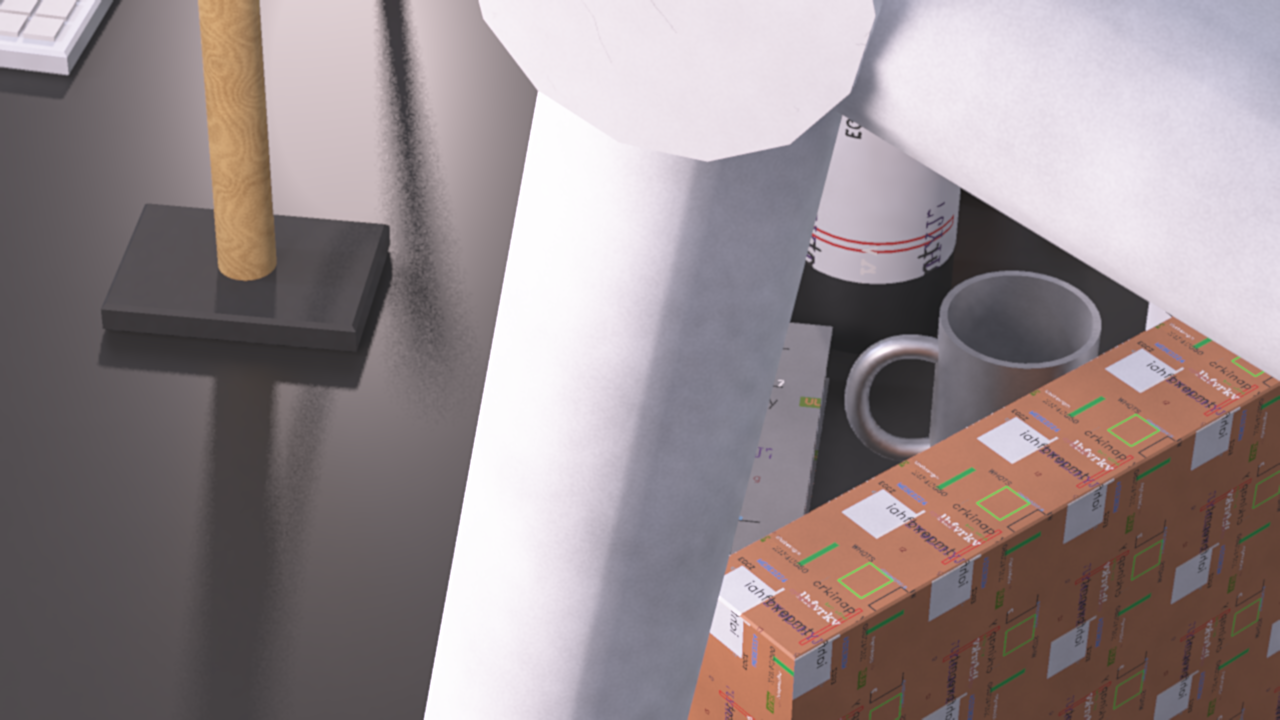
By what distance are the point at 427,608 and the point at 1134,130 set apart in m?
0.742

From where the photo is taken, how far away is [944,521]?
44.81 inches

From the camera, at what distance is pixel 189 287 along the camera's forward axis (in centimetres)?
152.5

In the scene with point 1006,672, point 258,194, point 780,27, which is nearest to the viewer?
point 780,27

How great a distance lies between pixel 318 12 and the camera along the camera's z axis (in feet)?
5.701

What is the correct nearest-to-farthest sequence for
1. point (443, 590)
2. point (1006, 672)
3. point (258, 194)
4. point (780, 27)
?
point (780, 27) → point (1006, 672) → point (443, 590) → point (258, 194)

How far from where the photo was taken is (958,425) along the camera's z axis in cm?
139.2

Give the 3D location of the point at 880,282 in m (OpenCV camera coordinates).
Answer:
(0.106, -0.034, 1.493)

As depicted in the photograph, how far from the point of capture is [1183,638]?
124.8cm

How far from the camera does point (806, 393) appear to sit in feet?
4.749

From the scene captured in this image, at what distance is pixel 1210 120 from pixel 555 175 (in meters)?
0.167

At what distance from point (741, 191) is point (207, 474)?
0.722 metres

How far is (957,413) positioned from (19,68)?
1.831 ft

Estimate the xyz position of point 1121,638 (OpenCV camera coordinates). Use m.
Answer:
(0.173, 0.100, 1.217)

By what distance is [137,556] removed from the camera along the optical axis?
1403mm

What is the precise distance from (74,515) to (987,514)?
1.488ft

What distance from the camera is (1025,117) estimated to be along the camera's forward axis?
2.258 feet

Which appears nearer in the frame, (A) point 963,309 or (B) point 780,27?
(B) point 780,27

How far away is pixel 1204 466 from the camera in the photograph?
1.194 m

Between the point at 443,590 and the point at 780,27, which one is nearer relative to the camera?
the point at 780,27

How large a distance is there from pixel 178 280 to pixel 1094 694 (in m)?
0.507

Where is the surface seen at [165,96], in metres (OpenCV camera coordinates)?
(-0.235, -0.130, 1.674)
